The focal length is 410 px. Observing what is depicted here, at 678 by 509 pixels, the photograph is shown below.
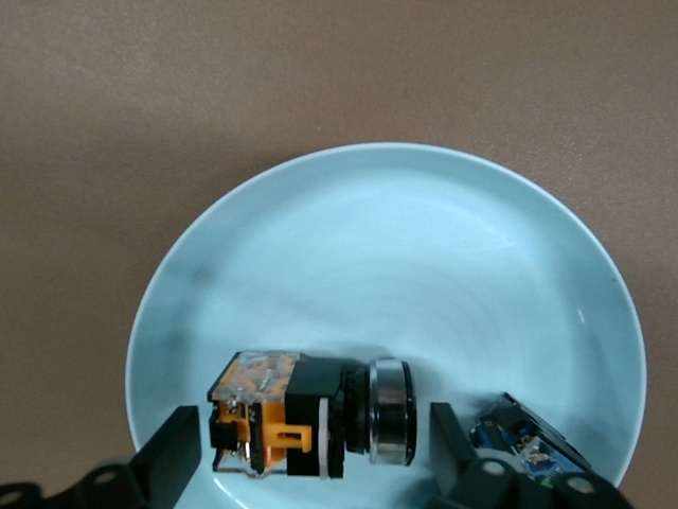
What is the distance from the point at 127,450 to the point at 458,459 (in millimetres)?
142

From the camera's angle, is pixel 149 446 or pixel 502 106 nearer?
pixel 149 446

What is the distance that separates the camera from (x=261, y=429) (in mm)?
131

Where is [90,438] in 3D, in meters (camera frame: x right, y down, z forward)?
(-0.108, 0.077, 0.175)

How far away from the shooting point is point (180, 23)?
0.142 meters

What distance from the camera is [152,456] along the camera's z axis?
0.384 ft

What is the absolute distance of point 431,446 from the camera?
14.6 centimetres

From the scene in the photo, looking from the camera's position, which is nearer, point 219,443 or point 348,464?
point 219,443

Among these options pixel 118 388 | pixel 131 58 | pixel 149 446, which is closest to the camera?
pixel 149 446

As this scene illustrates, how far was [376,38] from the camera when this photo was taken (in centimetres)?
14.2

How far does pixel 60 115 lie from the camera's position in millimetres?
149

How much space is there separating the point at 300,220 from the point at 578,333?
11.4 centimetres

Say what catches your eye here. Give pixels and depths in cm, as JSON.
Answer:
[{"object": "small blue-black switch", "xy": [523, 445], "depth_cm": 14.3}, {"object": "light blue plate", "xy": [424, 276], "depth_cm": 15.6}, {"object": "orange switch", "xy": [313, 418], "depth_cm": 12.9}]

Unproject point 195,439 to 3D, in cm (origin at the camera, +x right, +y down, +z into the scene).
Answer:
(-5.3, 6.5, 14.8)

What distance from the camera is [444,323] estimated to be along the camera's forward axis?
0.523ft

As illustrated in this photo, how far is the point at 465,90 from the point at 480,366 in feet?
0.341

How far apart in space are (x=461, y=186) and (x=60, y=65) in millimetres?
149

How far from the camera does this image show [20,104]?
14.8 cm
